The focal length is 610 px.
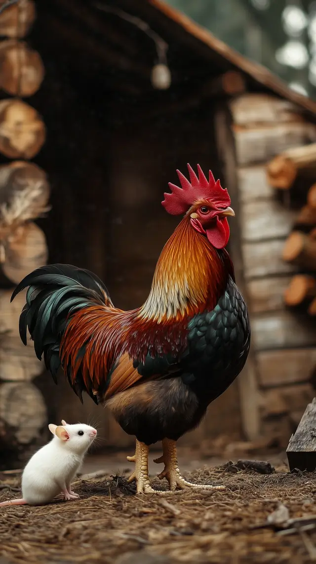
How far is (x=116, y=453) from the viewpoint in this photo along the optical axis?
21.6ft

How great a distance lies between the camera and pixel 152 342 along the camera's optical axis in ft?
10.6

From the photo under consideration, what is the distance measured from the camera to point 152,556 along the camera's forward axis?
2.09 m

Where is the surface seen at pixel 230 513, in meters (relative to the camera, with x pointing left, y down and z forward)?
(-0.31, 0.99, 2.59)

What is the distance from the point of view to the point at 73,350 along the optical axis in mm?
3688

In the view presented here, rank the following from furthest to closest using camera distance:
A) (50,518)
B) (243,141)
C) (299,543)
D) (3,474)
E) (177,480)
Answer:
(243,141), (3,474), (177,480), (50,518), (299,543)

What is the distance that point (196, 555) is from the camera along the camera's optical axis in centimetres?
207

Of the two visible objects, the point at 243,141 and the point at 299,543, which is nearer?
the point at 299,543

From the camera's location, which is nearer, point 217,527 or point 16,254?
point 217,527

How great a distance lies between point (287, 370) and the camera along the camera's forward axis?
5816mm

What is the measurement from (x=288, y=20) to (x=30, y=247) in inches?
487

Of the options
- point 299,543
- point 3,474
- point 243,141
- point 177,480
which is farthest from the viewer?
point 243,141

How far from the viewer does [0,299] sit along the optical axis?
5.24 m

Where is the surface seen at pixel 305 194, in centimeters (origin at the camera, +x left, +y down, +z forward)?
(-143, -85, 588)

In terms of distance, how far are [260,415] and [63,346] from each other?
2.72m

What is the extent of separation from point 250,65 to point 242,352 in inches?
144

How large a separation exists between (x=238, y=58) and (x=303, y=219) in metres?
1.67

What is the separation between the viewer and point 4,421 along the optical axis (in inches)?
203

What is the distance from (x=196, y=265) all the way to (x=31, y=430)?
2.66 m

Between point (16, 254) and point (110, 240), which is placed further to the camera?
point (110, 240)

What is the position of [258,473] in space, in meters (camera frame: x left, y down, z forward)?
(-0.64, 1.23, 3.91)

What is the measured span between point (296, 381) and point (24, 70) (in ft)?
12.4

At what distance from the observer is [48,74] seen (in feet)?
20.1
